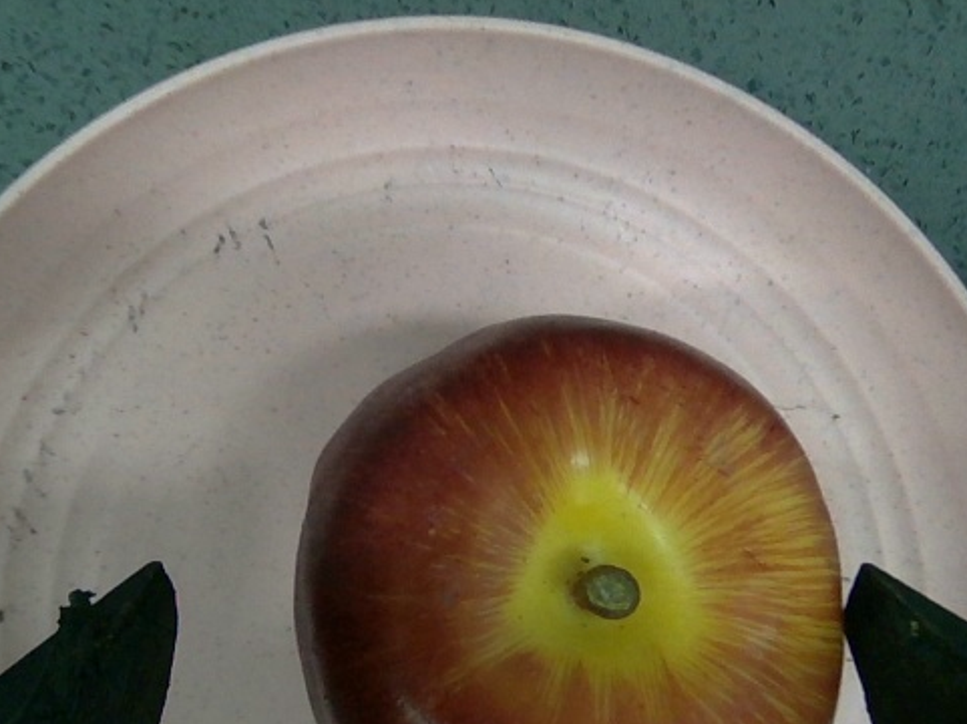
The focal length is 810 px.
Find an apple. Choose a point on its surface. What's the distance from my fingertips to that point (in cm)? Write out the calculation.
Where the fingertips would meet: at (508, 592), depth ≈ 10.2 cm
Apple: at (569, 614), depth ≈ 9.3 cm
Forward = object depth − fingertip depth = 9.3 − 10.2 = -0.9 cm
Right of the fingertips ≈ 0.6 cm
Down from the fingertips ≈ 0.1 cm
Distance = √(forward² + right² + down²) = √((-0.9)² + 0.6² + 0.1²) = 1.1 cm
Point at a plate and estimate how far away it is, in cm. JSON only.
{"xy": [113, 385], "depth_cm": 15.9}
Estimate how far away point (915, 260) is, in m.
0.161
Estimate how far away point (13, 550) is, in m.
0.151
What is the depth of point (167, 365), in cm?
16.2
